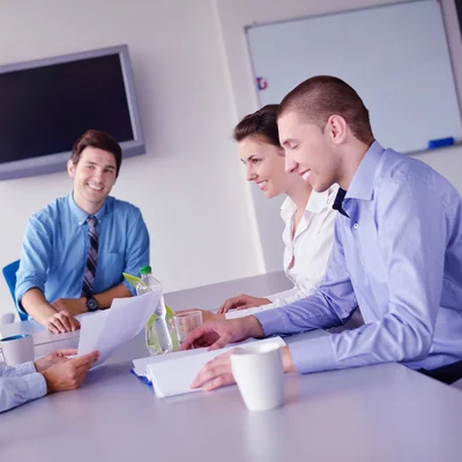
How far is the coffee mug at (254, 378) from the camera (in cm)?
121.5
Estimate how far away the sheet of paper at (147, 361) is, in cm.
171.4
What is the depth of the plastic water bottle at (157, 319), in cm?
192.4
